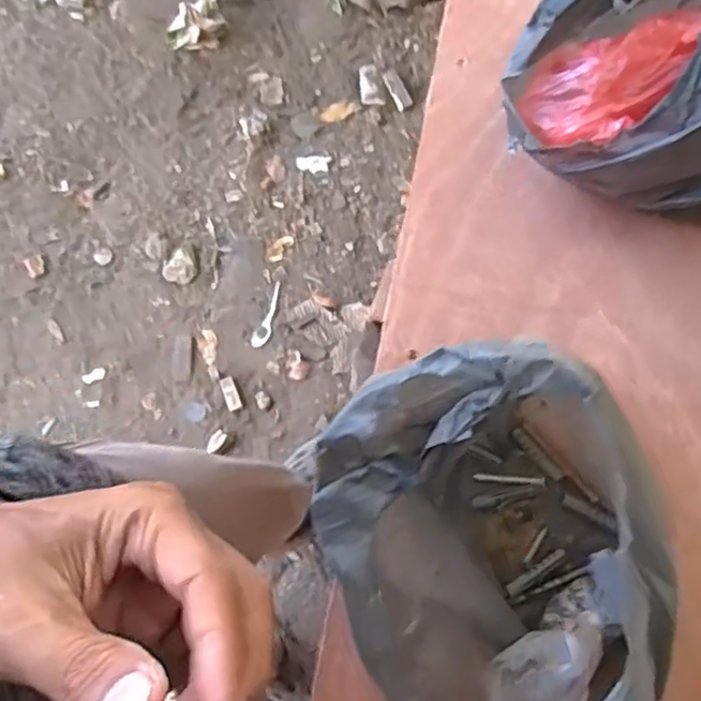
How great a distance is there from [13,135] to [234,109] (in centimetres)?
56.2

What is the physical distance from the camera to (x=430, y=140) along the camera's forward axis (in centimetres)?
49.5

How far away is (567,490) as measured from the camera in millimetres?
404

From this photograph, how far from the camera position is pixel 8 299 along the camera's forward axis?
5.804 ft

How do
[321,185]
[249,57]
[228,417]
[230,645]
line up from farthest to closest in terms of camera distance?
1. [249,57]
2. [321,185]
3. [228,417]
4. [230,645]

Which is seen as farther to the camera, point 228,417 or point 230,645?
point 228,417

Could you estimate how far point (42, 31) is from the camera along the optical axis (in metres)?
2.021

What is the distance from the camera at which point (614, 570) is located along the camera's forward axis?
0.248 metres

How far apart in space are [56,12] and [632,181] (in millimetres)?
2103

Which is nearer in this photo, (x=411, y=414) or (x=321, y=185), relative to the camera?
(x=411, y=414)

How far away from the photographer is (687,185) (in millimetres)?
394

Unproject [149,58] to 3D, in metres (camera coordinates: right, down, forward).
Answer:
(-0.536, -0.788, 1.967)

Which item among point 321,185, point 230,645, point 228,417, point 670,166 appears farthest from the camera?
point 321,185

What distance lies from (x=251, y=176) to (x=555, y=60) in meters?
1.454

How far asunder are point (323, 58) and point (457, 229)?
1.604 m

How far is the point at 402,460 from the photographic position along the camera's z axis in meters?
0.280

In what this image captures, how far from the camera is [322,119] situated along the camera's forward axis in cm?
183.0

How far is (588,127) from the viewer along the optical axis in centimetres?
38.6

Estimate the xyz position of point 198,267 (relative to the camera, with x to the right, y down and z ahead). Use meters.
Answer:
(-0.353, -0.195, 1.698)

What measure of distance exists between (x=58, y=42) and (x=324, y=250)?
98.3 centimetres

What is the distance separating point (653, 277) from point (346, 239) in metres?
1.281

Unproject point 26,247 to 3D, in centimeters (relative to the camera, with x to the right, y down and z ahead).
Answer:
(-78.0, -24.9, 178.1)
